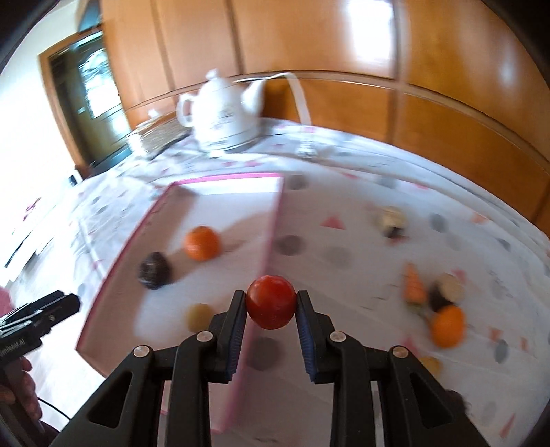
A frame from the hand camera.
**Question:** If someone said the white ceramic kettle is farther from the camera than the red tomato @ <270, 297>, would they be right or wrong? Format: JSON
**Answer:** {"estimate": "right"}

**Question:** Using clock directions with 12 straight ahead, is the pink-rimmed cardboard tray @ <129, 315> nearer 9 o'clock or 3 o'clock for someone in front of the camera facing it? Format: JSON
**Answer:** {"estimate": "3 o'clock"}

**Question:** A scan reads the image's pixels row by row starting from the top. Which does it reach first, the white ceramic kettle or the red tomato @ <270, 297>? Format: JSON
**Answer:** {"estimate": "the white ceramic kettle"}

